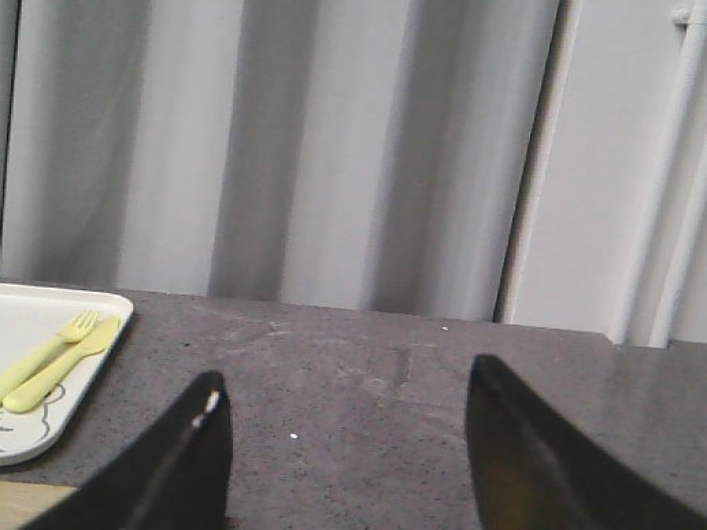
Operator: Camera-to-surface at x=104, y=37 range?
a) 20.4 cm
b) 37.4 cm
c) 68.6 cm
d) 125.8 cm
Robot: c)
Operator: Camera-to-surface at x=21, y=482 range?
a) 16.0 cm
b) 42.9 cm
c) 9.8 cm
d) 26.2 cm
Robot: b)
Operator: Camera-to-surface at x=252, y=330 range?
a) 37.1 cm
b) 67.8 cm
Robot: b)
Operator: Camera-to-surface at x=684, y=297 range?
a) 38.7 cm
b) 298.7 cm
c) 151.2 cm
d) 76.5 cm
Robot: d)
